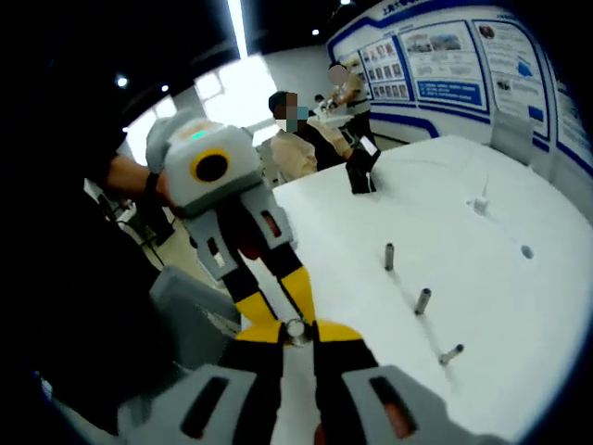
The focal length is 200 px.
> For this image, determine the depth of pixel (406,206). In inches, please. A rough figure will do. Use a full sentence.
Pixel (406,206) is at a depth of 17 in.
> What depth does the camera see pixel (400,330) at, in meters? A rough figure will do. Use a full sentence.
The z-distance from the camera to pixel (400,330) is 0.22 m.
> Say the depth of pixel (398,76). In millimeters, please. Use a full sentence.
The z-distance from the camera to pixel (398,76) is 1868 mm.
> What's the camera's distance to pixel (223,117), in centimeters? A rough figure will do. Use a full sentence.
The camera is separated from pixel (223,117) by 351 cm.
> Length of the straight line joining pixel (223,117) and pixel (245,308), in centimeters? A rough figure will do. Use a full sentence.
The direct distance between pixel (223,117) and pixel (245,308) works out to 451 cm.
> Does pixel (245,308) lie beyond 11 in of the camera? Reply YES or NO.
NO
